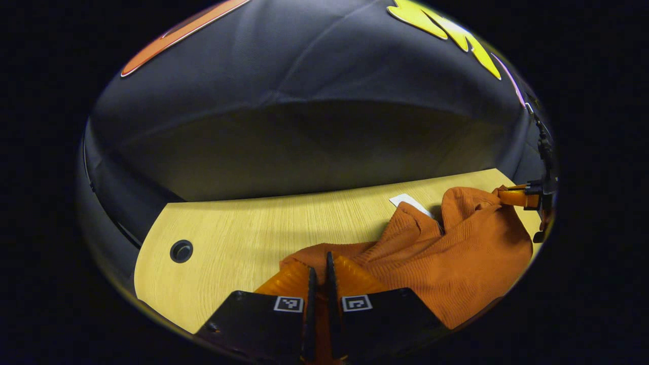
1. Tell me how far into the scene the point at column 404, row 216 sits, measured from the camera. Use meters.
It's roughly 0.191 m from the lens.
2. How far from the camera would you say the point at column 406, row 87 is? Use meters.
It's roughly 0.150 m from the lens.
3. Checking: how far is the point at column 199, row 102 from my camera right now? Use meters.
Around 0.124 m.
